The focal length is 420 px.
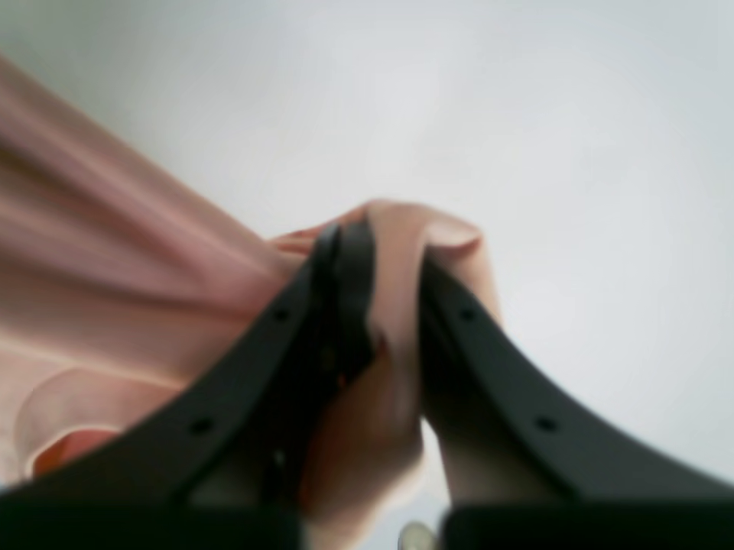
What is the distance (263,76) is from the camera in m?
0.41

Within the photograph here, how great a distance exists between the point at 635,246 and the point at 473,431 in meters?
0.42

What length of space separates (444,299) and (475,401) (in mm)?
27

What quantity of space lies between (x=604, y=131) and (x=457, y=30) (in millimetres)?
157

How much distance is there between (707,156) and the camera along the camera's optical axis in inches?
14.09

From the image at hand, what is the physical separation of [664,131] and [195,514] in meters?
0.45

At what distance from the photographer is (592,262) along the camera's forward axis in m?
0.43

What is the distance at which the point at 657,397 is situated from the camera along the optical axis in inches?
19.17

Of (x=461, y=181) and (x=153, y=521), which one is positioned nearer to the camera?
(x=153, y=521)

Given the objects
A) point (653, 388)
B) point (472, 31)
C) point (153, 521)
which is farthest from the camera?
point (653, 388)

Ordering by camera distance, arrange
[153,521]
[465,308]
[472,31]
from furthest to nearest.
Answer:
[472,31]
[465,308]
[153,521]

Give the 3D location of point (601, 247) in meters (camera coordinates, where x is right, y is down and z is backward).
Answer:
(0.239, -0.028, -0.420)

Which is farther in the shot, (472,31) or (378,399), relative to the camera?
(472,31)

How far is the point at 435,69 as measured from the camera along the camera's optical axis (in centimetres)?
37.5

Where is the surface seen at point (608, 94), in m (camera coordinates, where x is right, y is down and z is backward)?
(0.207, -0.155, -0.353)

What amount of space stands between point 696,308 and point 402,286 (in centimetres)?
46.6

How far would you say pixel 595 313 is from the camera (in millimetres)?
458

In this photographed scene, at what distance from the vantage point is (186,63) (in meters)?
0.42

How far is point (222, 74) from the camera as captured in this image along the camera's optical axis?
421mm

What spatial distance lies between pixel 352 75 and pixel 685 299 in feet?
1.32

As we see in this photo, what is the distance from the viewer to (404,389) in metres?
0.09

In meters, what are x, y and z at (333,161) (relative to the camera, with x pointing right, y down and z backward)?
(-0.035, -0.121, -0.449)
